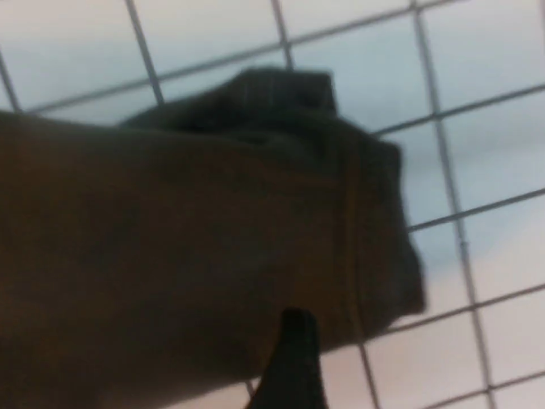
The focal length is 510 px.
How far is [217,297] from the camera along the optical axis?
0.649 ft

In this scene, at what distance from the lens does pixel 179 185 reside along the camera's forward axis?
0.609ft

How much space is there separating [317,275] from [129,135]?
3.44 inches

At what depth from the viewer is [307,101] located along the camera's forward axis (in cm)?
18.7

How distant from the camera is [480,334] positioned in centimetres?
21.3

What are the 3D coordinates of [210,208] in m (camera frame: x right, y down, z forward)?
(-0.023, 0.001, 0.189)

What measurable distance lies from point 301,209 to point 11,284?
0.110m

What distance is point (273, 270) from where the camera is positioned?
197mm

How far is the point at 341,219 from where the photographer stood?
0.195 m

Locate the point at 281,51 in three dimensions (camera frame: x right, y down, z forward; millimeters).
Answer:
(3, -54, 183)

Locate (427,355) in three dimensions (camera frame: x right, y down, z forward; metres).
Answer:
(0.064, 0.062, 0.214)

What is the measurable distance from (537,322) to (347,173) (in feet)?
0.340

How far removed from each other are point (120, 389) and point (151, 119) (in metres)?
0.107

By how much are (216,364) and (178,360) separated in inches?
0.59

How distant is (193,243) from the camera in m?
0.192

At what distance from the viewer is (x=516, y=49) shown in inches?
7.50

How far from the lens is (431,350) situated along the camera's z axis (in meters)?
0.213

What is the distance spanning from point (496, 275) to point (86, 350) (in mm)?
163
